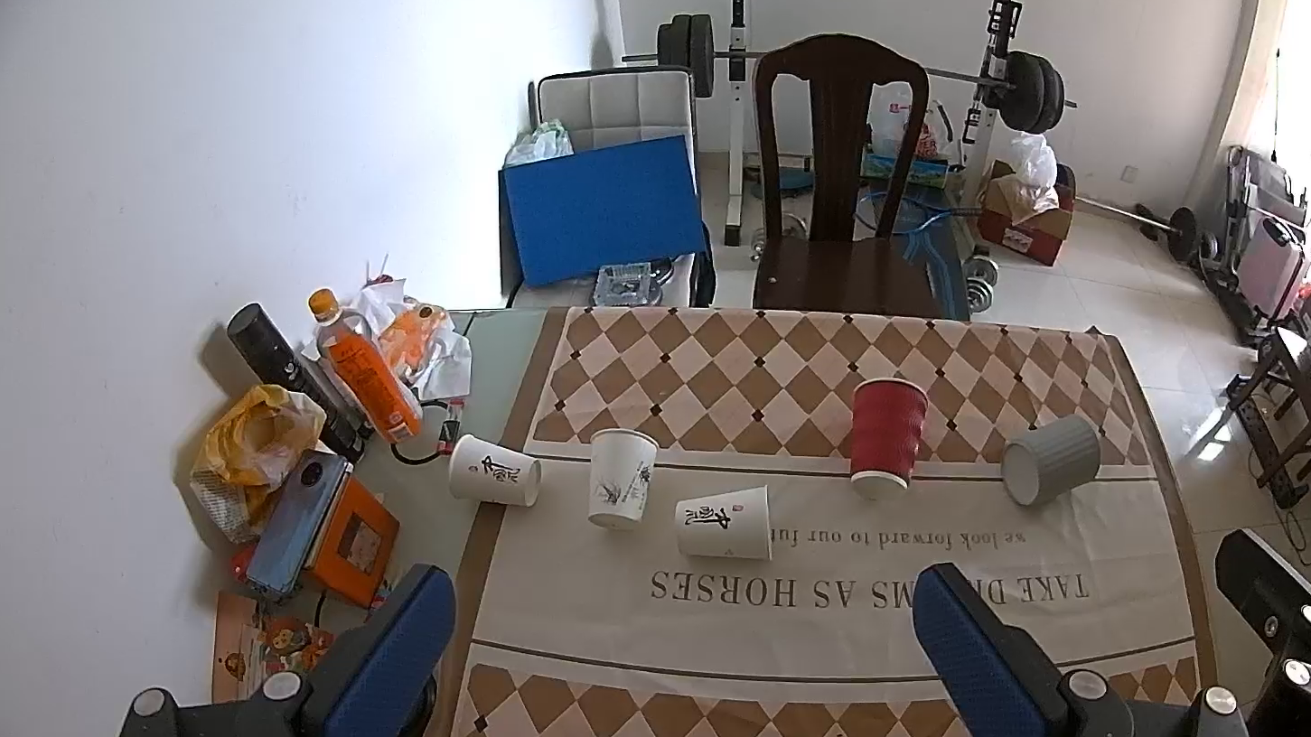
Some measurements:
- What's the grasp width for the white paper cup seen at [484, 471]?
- That'd be about 2.4 in.
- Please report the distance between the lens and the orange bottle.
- Estimated at 24.1 in.
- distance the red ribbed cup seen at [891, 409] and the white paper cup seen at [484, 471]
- Around 17.3 in.
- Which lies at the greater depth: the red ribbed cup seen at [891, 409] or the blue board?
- The farther one is the blue board.
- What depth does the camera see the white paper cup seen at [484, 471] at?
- Maybe 22.4 in.
